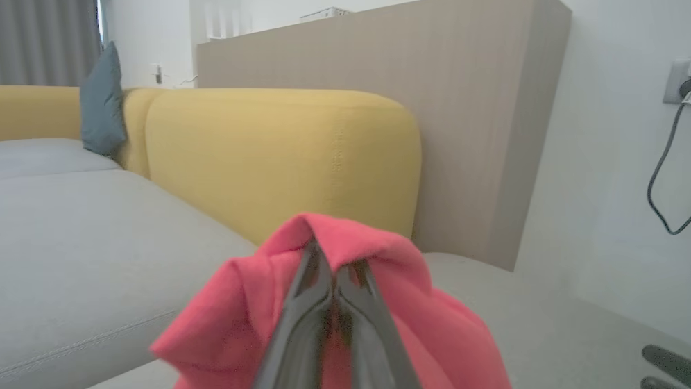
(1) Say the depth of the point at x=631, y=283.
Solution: ~766 mm
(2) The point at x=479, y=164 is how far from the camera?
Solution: ~746 mm
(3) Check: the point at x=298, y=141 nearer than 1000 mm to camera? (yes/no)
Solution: Yes
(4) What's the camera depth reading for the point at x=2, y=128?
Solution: ~1931 mm
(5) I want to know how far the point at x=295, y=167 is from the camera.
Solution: ~679 mm
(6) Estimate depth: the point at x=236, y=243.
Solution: ~727 mm
